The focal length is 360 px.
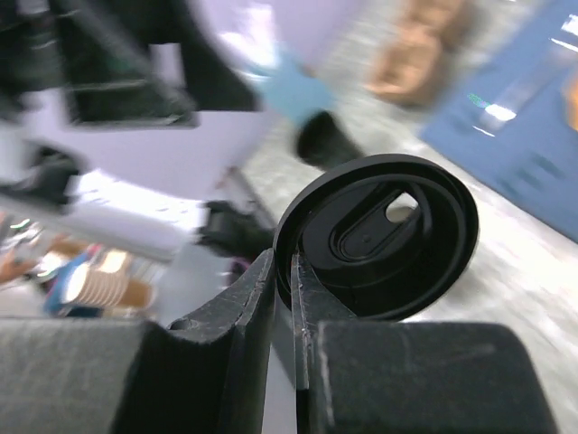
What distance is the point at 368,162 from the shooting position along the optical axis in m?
0.129

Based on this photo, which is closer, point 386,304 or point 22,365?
point 22,365

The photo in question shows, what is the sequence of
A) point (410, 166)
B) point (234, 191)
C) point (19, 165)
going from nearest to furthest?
point (410, 166)
point (19, 165)
point (234, 191)

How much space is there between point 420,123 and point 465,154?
10.6 centimetres

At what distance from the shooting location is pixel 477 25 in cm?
55.7

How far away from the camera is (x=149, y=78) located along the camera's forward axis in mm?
202

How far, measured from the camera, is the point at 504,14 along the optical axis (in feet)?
1.736

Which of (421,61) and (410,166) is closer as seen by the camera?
(410,166)

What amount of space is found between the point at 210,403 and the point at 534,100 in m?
0.529

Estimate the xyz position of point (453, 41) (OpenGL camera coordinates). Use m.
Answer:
(0.253, 0.278, -0.563)

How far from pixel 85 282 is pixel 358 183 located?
0.858 meters

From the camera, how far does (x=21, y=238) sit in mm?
870

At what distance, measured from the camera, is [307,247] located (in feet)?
0.527

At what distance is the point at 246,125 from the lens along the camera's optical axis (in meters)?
0.873

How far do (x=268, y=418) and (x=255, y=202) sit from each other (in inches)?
16.70

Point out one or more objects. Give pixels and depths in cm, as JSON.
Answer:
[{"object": "lid", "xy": [388, 235], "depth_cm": 16.6}]

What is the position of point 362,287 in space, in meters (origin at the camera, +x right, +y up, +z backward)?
(0.033, -0.036, -0.178)

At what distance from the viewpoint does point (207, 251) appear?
84.9cm
